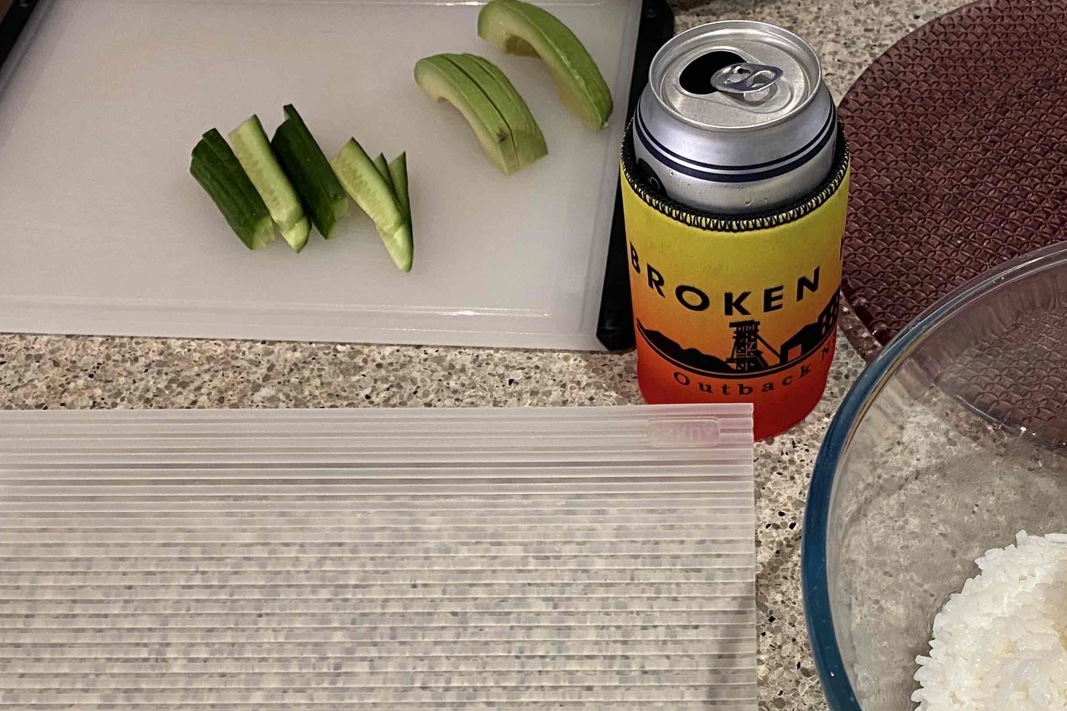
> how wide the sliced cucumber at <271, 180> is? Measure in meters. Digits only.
0.013
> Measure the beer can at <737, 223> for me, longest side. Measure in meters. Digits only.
0.127
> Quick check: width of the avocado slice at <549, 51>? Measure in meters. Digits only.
0.018
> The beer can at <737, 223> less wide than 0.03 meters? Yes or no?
no
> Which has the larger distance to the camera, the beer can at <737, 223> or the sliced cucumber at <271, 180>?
sliced cucumber
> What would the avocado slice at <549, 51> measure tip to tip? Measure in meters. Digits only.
0.068
